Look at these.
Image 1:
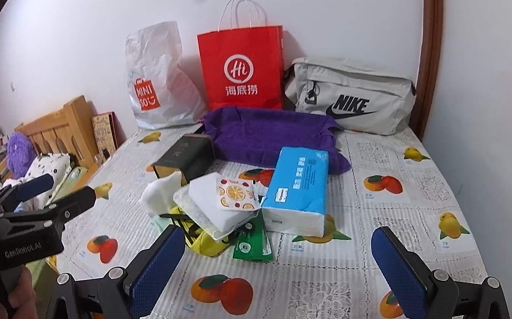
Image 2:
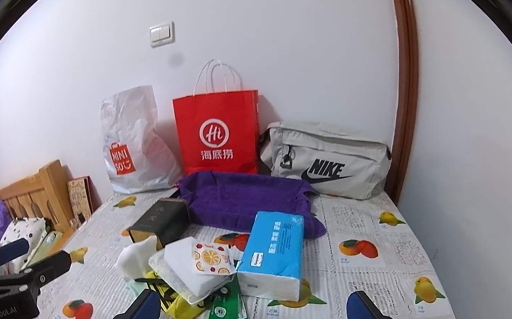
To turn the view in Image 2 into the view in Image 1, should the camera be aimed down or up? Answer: down
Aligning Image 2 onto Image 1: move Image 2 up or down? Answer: up
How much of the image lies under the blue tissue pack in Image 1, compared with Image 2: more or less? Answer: more
